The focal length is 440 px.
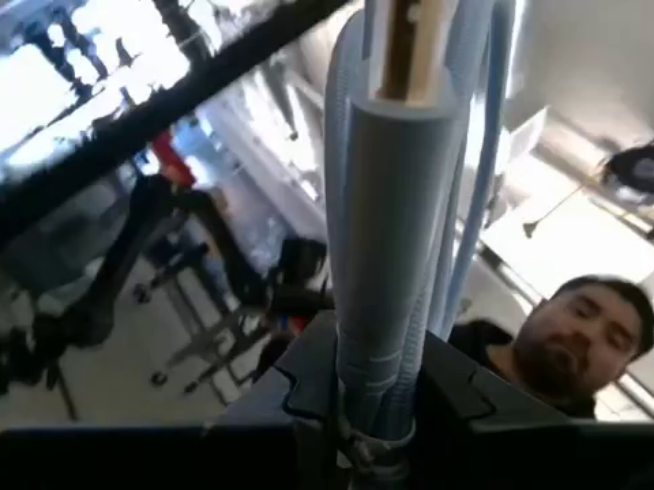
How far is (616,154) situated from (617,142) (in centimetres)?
19.8

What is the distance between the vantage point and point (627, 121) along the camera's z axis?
2276 millimetres

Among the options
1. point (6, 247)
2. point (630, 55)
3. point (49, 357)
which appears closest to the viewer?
point (6, 247)

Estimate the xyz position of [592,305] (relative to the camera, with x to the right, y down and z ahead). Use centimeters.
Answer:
(47.2, 10.8, 79.1)

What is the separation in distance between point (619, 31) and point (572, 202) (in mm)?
993

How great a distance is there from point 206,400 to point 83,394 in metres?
1.641

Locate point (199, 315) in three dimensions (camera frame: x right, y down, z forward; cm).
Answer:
(-112.2, 61.7, 384.9)

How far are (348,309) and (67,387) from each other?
282.7 centimetres

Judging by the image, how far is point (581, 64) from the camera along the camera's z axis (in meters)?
2.227

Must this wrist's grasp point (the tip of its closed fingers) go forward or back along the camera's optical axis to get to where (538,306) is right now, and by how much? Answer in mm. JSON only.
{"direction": "forward", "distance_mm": 747}

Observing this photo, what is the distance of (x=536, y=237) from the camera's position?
2663mm

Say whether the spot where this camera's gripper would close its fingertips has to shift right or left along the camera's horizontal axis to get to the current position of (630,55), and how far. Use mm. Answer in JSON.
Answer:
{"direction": "right", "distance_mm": 1365}

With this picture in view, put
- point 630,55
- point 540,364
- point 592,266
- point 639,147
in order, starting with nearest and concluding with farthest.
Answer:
point 540,364
point 630,55
point 639,147
point 592,266

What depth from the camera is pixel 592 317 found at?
0.780 m

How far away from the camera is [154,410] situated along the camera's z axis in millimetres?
3084

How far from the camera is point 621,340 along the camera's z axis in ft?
2.510

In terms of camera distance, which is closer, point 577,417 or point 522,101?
point 577,417

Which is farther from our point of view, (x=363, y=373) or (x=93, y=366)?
(x=93, y=366)

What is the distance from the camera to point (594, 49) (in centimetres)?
212.2

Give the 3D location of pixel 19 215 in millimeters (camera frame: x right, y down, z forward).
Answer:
(-351, -33, 493)

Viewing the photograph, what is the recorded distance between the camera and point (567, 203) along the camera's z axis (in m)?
2.669

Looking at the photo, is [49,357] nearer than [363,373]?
No

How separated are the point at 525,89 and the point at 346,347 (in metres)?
2.882

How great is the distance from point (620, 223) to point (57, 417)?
3.320 metres

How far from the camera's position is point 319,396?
0.065m

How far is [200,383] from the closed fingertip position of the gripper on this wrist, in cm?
400.4

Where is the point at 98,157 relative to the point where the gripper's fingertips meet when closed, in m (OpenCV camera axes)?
(-0.271, -0.122, 0.393)
